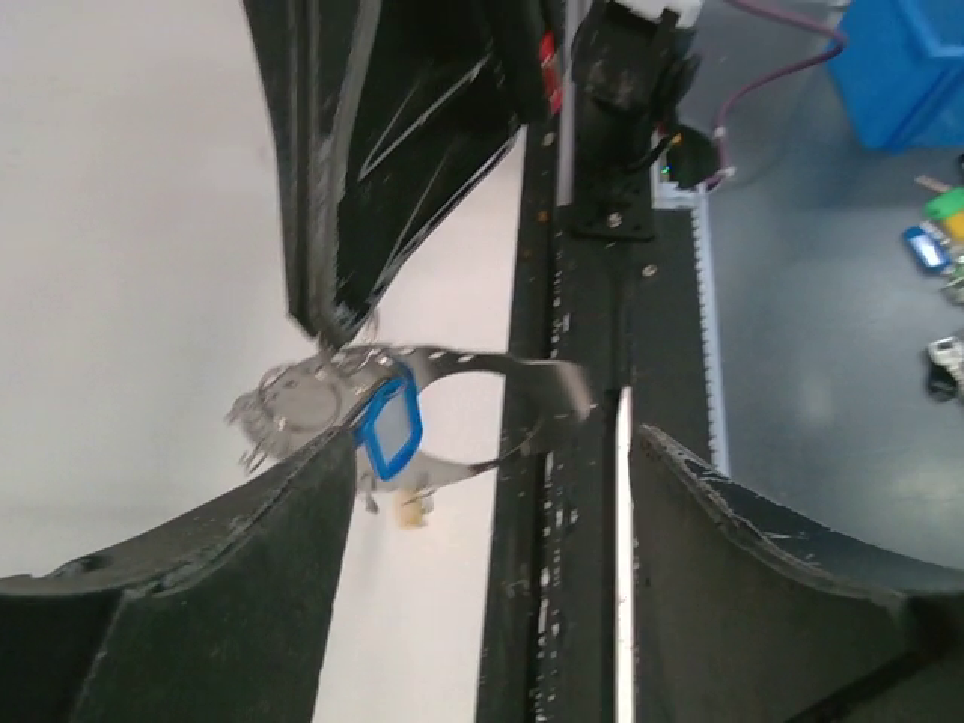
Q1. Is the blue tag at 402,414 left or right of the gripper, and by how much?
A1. Left: 2.4 centimetres.

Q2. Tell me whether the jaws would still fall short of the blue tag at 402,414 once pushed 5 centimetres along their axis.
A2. No.

